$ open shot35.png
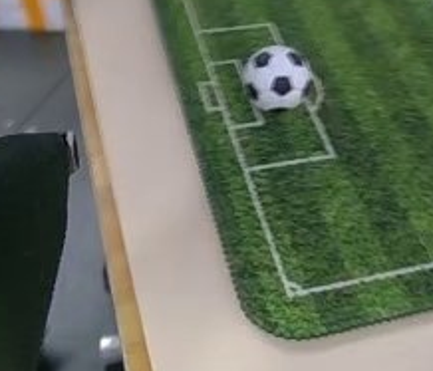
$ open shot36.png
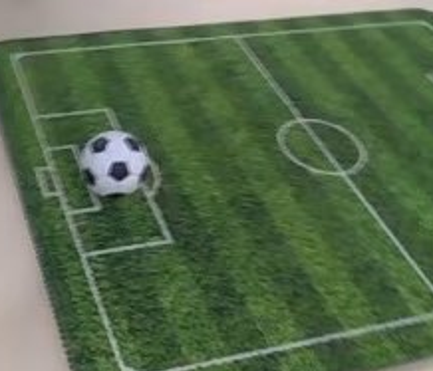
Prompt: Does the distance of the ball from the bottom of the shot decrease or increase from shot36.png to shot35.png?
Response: increase

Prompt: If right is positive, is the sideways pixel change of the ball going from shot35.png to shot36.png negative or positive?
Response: negative

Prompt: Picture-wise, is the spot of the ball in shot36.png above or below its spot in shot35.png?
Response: below

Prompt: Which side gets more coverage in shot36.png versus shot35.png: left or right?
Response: right

